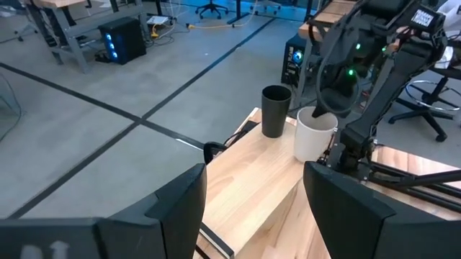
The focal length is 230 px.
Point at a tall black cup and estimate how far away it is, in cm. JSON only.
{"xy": [275, 110], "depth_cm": 58.6}
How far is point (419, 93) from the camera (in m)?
2.072
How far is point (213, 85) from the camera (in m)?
2.765
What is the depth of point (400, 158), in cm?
78.6
